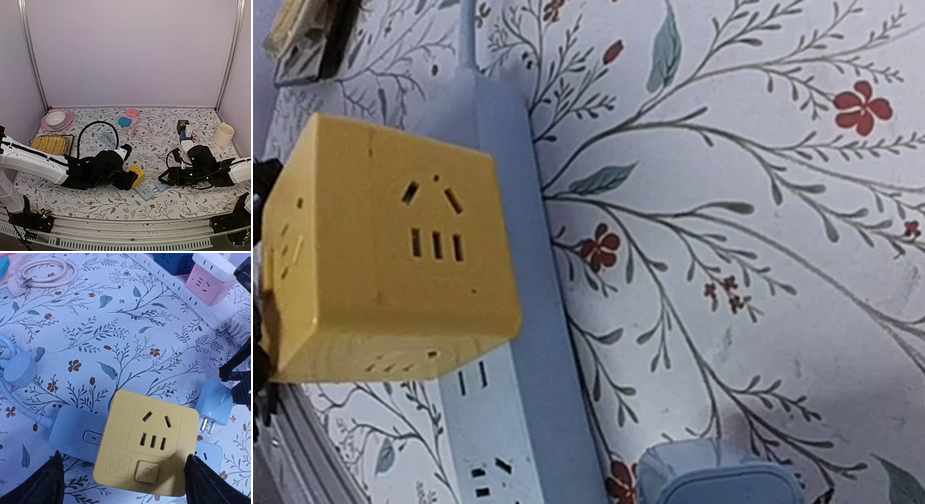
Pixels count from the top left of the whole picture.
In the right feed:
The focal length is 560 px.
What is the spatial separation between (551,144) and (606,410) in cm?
9.4

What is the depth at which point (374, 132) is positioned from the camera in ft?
0.460

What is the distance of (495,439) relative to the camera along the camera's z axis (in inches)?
6.18

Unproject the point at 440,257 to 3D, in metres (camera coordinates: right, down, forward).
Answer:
(-0.039, 0.001, 0.142)

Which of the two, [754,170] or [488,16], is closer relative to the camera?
[754,170]

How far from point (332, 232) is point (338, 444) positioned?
0.253 meters

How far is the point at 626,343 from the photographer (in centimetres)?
16.1

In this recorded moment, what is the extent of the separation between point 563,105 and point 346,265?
102 mm

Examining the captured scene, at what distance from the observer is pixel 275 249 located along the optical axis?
14.4cm

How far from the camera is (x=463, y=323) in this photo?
0.139 meters

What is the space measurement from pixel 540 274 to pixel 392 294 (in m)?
0.059

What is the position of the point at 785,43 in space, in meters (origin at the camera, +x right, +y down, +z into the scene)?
(0.051, -0.056, 0.134)

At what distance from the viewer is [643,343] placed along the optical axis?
15.6cm

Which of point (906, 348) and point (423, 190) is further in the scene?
point (423, 190)

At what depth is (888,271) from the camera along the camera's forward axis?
0.110 m

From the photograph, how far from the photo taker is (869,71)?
11.7cm

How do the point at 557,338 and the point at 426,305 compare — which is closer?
the point at 426,305

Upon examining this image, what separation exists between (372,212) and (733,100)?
3.88 inches

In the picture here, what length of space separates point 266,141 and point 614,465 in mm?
615

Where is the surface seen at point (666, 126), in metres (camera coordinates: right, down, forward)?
(0.022, -0.037, 0.160)

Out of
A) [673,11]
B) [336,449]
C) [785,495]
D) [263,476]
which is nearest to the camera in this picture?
[785,495]

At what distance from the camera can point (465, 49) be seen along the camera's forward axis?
0.233 m

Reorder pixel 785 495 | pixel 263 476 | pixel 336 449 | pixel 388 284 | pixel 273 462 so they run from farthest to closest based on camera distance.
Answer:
pixel 263 476
pixel 273 462
pixel 336 449
pixel 388 284
pixel 785 495
